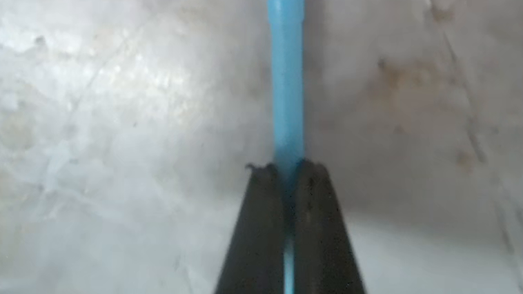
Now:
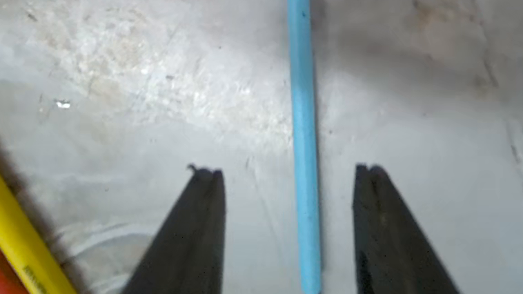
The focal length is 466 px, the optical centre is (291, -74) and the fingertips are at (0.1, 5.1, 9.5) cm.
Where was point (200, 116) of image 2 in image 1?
[115, 208]
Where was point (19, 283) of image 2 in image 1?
out of view
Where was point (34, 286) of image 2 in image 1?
out of view
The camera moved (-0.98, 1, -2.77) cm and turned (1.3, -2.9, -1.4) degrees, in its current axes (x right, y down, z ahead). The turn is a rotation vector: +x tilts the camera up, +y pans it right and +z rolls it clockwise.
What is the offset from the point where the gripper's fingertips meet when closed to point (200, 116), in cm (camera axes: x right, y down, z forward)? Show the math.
Match in image 1: (115, 208)
Lens distortion: small
Without the rotation = (115, 208) rotated by (-1.3, 2.9, 1.4) degrees = (132, 213)
Disparity in y = 213 − 116 = 97 px
Pixels from centre = 213 − (-74) = 287 px
Depth = (focal length × move down − pixels from centre × move ahead) ÷ disparity = (466 × 1 − 287 × (-2.77)) ÷ 97 = (466 − (-794.99)) ÷ 97 = 1260.99 ÷ 97 = 13.0 cm
Right of the camera ≈ -2.5 cm
Down from the camera ≈ 5.0 cm
Offset = (right, down, depth) − fingertips = (-2.5, 5.0, 13.0) − (0.1, 5.1, 9.5) = (-2.6, -0.1, 3.5) cm
Between the fingers? no
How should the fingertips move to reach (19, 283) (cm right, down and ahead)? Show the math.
Match in image 1: out of view, so can't triangulate
Depth by eye ≈ 14.2 cm
Right of the camera ≈ -8.3 cm
Down from the camera ≈ 10.2 cm
Offset = (right, down, depth) − fingertips = (-8.3, 10.2, 14.2) − (0.1, 5.1, 9.5) = (-8.4, 5.1, 4.7) cm
Between the fingers? no
